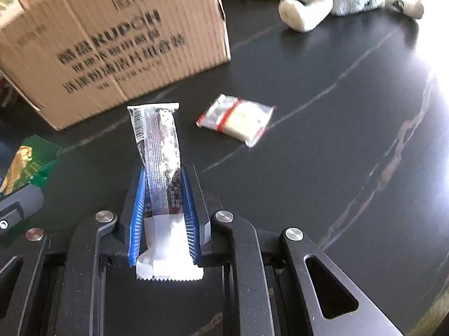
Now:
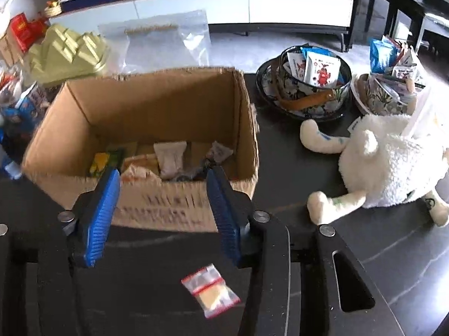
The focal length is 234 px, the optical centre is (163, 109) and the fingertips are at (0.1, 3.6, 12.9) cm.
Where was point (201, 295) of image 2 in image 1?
[228, 124]
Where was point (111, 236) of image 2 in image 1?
[95, 128]
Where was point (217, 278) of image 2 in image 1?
[235, 101]
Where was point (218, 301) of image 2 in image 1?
[253, 121]
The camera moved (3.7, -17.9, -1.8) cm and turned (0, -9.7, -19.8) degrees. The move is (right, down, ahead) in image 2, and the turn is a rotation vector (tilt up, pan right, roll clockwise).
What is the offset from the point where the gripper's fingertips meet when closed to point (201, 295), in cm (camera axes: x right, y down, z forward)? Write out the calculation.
Same point in image 1: (228, 124)
Lens distortion: too large to triangulate
Estimated depth ≈ 20.4 cm
Right of the camera ≈ 4.4 cm
Down from the camera ≈ 21.7 cm
From the fingertips = (right, down, depth) − fingertips = (4.4, 21.7, 20.4) − (0.1, 3.6, 12.9) = (4.3, 18.1, 7.5) cm
Between the fingers? no
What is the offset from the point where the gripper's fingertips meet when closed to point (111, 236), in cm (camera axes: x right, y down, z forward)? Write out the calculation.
Same point in image 1: (95, 128)
Lens distortion: too large to triangulate
Estimated depth ≈ 28.8 cm
Right of the camera ≈ -7.4 cm
Down from the camera ≈ 18.0 cm
From the fingertips = (right, down, depth) − fingertips = (-7.4, 18.0, 28.8) − (0.1, 3.6, 12.9) = (-7.5, 14.4, 15.9) cm
Between the fingers? no
